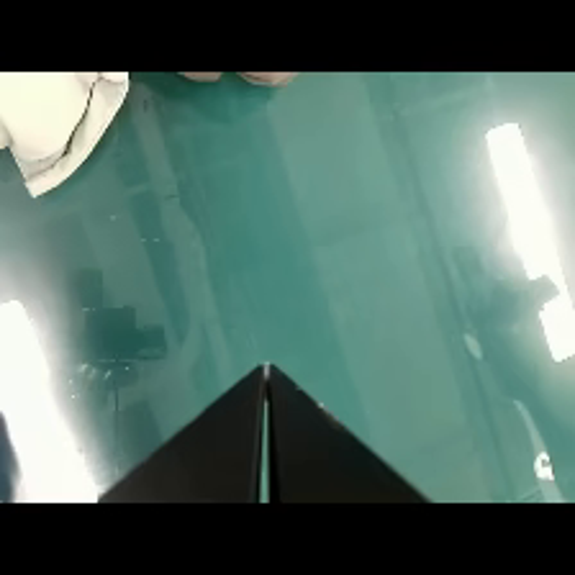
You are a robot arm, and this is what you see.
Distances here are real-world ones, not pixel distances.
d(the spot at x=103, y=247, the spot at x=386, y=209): 0.20 m
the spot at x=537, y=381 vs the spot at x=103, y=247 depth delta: 0.07 m
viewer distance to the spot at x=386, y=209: 0.44 m
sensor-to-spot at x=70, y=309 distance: 0.39 m
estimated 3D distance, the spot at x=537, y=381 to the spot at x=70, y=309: 0.34 m
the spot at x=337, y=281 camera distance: 0.43 m
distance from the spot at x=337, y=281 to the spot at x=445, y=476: 0.16 m
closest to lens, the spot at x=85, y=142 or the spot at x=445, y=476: the spot at x=85, y=142
